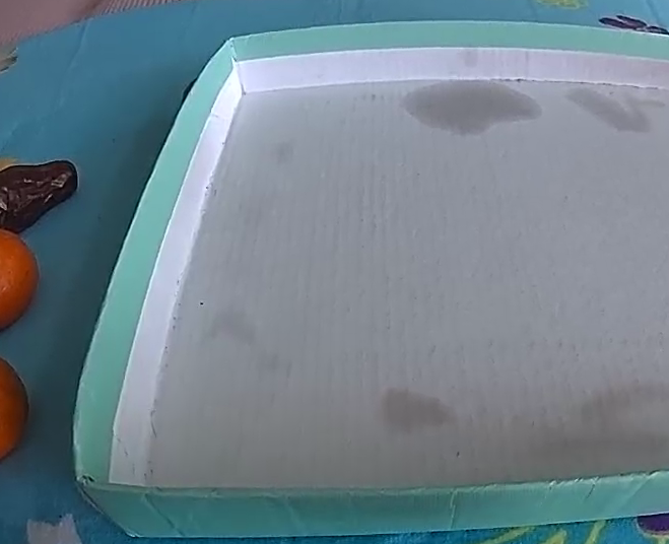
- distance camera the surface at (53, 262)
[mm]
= 234
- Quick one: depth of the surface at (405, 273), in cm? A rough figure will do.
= 20
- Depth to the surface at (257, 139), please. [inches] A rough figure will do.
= 11
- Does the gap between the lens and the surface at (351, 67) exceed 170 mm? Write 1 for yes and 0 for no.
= 1
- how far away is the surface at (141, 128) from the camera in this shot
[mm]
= 303
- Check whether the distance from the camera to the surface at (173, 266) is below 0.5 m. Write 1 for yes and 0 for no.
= 1
